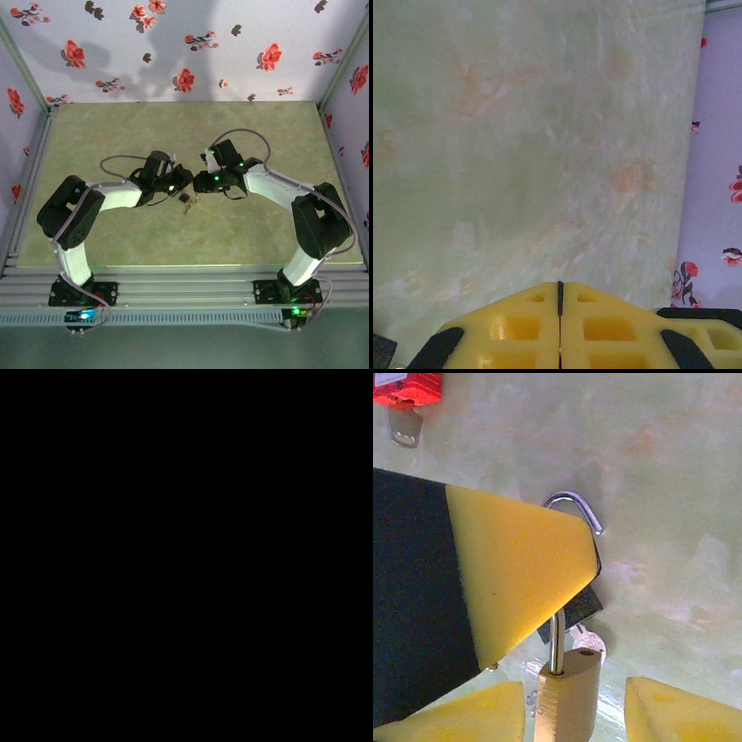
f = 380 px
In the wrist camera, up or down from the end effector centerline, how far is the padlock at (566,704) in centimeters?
Down 0.1 cm.
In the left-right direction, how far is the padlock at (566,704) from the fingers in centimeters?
Left 0.2 cm.
